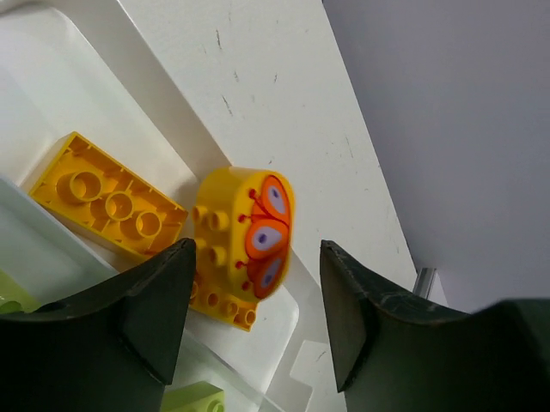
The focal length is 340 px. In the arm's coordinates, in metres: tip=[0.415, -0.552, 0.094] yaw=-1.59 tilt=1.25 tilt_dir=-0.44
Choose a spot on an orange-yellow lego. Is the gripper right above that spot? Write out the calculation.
Orange-yellow lego: at (243, 210)
Where the gripper would land: (245, 247)
Error right in the image ~ -0.003 m
Error up in the image ~ 0.017 m
Image right, in the arm's axes = (cos(yaw), sin(yaw)) = (cos(-1.59), sin(-1.59)) = (-0.019, -1.000)
Image up, in the arm's axes = (-sin(yaw), cos(yaw)) = (1.000, -0.019)
Move = error right * image right + error up * image up = -0.003 * (-0.019, -1.000) + 0.017 * (1.000, -0.019) = (0.017, 0.003) m
Target = tip + move = (0.415, -0.552) + (0.017, 0.003) = (0.432, -0.549) m
Distance to move = sqrt(0.017**2 + 0.003**2) = 0.017 m
Lined up (within 0.02 m)? 0.017 < 0.02, so yes
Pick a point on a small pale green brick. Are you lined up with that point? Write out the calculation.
Small pale green brick: at (201, 396)
Where the gripper would land: (245, 247)
Error right in the image ~ 0.015 m (measured in the arm's xy plane; from this camera angle, the point appears left of the landing spot)
Error up in the image ~ -0.079 m
Image right, in the arm's axes = (cos(yaw), sin(yaw)) = (cos(-1.59), sin(-1.59)) = (-0.019, -1.000)
Image up, in the arm's axes = (-sin(yaw), cos(yaw)) = (1.000, -0.019)
Move = error right * image right + error up * image up = 0.015 * (-0.019, -1.000) + (-0.079) * (1.000, -0.019) = (-0.079, -0.013) m
Target = tip + move = (0.415, -0.552) + (-0.079, -0.013) = (0.336, -0.565) m
Distance to move = sqrt((-0.079)**2 + (-0.013)**2) = 0.080 m
Lined up (within 0.02 m)? 0.080 >= 0.02, so no
